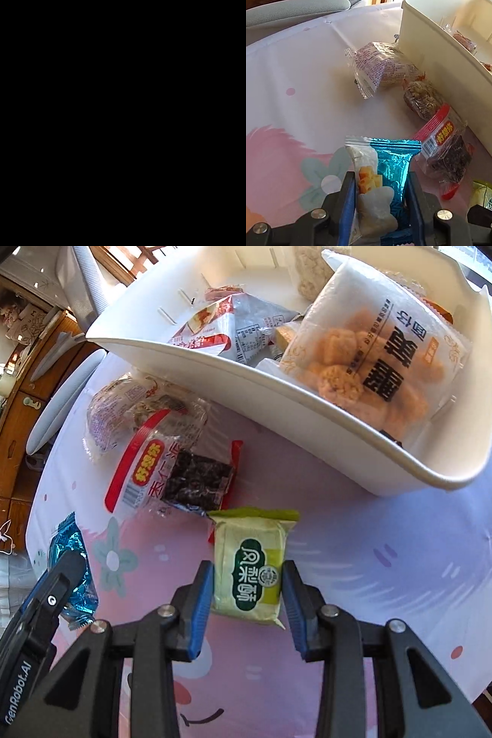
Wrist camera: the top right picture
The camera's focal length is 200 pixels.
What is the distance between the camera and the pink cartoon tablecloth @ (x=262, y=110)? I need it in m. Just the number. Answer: 0.221
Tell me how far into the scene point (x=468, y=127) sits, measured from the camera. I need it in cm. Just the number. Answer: 23.7
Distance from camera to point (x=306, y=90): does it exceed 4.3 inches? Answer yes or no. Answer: yes
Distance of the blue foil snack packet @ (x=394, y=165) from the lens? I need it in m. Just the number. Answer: 0.111
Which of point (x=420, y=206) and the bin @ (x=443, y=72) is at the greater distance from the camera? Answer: bin @ (x=443, y=72)
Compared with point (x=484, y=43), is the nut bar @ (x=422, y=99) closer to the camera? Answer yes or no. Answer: yes
